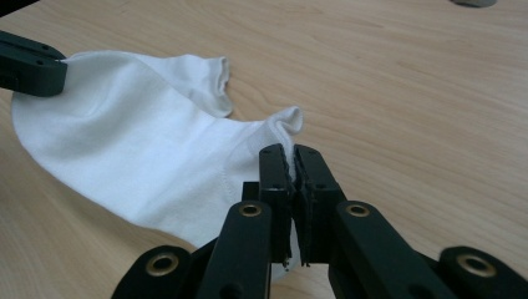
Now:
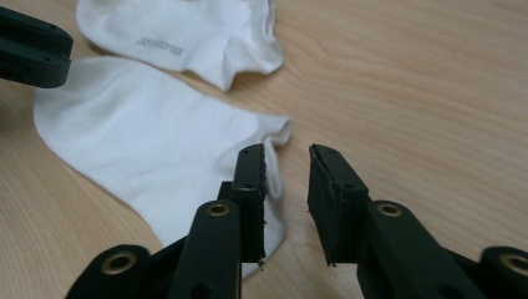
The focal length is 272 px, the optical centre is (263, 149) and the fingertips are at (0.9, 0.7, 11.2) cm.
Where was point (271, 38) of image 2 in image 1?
[221, 93]
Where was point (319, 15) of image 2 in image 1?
[264, 71]
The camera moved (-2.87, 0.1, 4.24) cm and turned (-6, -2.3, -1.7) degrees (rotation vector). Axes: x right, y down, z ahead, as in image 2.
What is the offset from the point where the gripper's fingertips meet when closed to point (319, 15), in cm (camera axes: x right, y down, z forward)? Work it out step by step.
Match in image 1: (264, 71)
Lens distortion: small
Corrected for the turn = (264, 71) rotated by (6, 2.3, 1.7) degrees = (278, 39)
Parallax in x = 278 − 319 = -41 px
Pixels from centre = 278 − 263 = 15 px
Depth = (focal length × move right − pixels from centre × move ahead) / parallax = (272 × (-2.87) − 15 × 4.24) / (-41) = (-780.64 − 63.6) / (-41) = -844.24 / (-41) = 20.6 cm
Right of the camera = (x − centre x) × depth / focal length = (319 − 263) × 20.6 / 272 = 4.2 cm
Down from the camera = (y − centre y) × depth / focal length = (15 − 149) × 20.6 / 272 = -10.1 cm
Offset = (right, down, depth) − fingertips = (4.2, -10.1, 20.6) − (0.9, 0.7, 11.2) = (3.3, -10.8, 9.4) cm
Would the fingertips close on that exact spot? no
